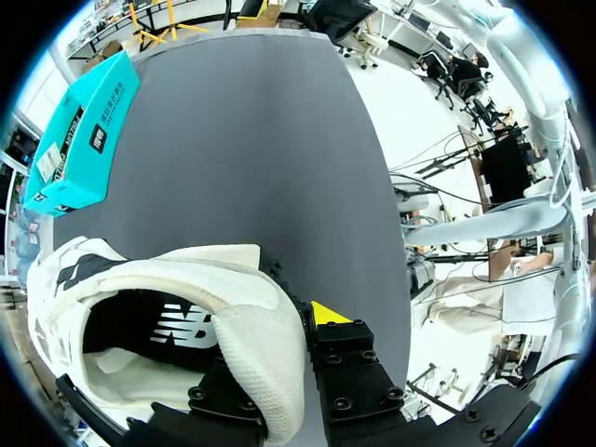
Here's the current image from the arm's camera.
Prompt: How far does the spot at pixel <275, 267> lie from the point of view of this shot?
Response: Approximately 33.7 centimeters

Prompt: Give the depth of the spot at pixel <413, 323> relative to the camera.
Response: Approximately 123.9 centimeters

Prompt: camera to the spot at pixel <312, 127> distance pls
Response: Approximately 40.9 centimeters

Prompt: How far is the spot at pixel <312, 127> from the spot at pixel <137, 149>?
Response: Approximately 42.0 centimeters

